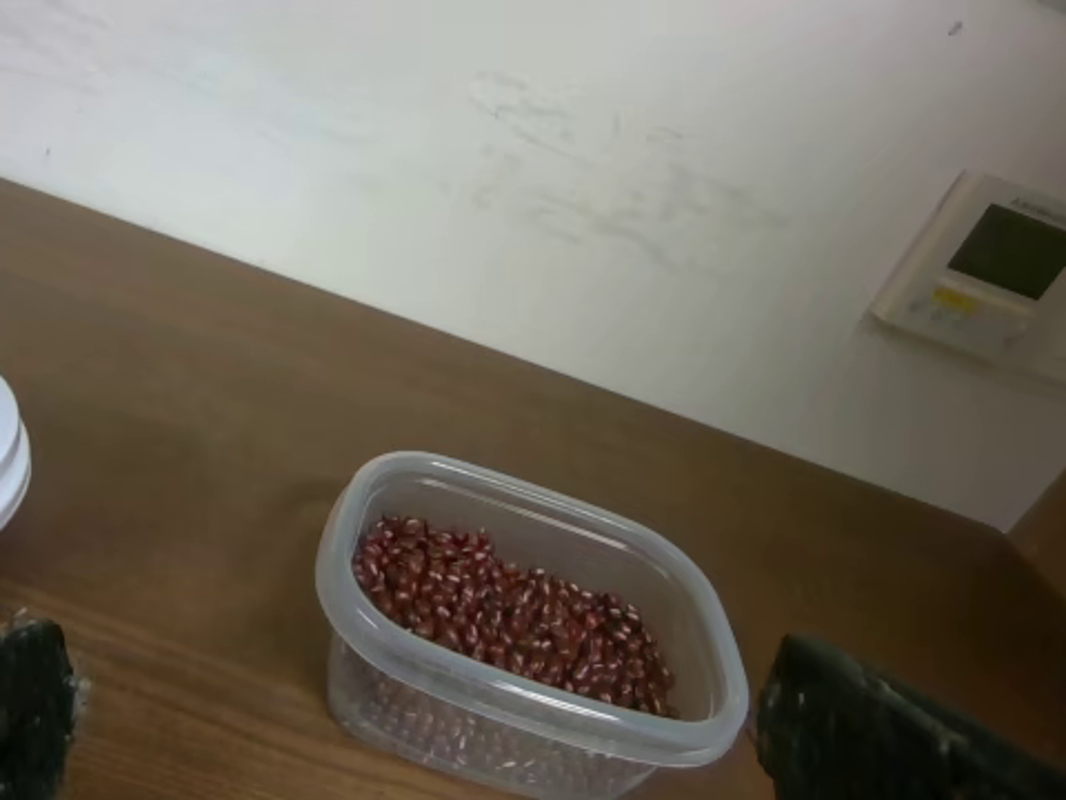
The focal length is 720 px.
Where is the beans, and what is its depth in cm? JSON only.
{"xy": [505, 616], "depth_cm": 28.8}
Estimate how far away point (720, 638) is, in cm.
27.4
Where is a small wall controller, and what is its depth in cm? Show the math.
Pixel: (1011, 250)
Opposite edges: (996, 362), (1056, 200)
Apparent size = √((1056 - 996)² + (362 - 200)²) = 173 px
Real size ≈ 12.9 cm
Distance from the camera = focal length · real size / apparent size = 720 · 12.9 / 173 = 53.7 cm
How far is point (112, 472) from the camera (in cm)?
35.2
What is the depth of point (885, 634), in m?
0.455
